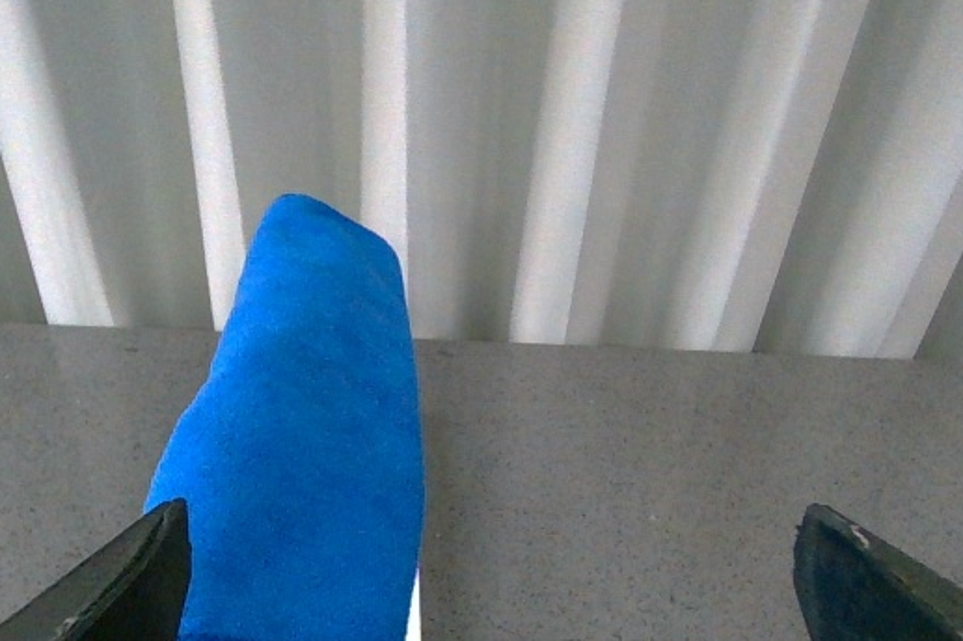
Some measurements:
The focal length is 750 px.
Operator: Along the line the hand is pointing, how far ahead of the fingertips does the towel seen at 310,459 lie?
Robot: About 177 millimetres.
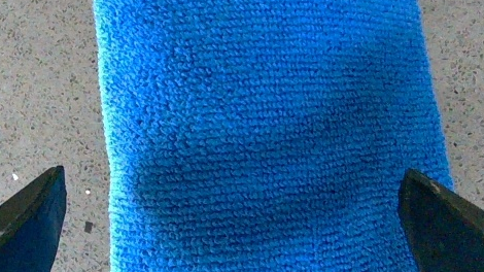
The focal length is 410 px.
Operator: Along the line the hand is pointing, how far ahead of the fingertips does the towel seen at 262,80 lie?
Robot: About 18 millimetres.
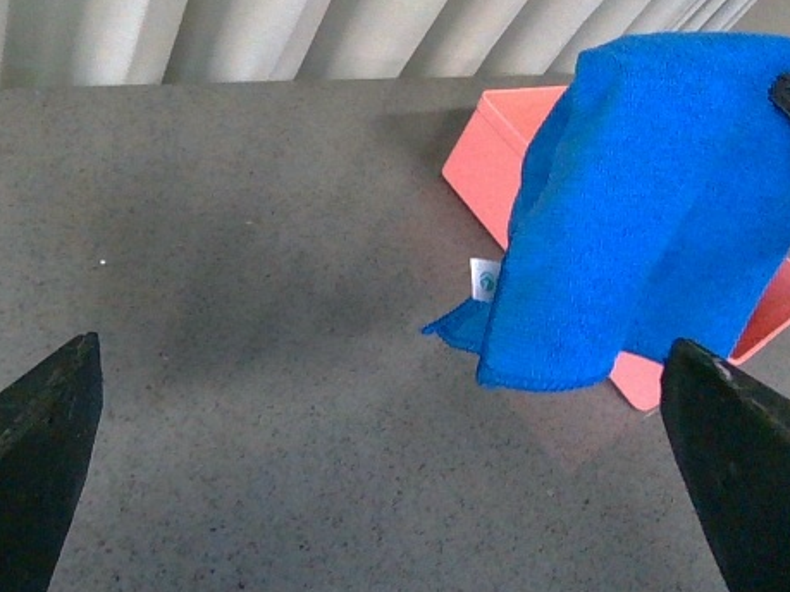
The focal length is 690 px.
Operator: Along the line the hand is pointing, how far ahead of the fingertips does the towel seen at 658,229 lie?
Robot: About 203 millimetres.
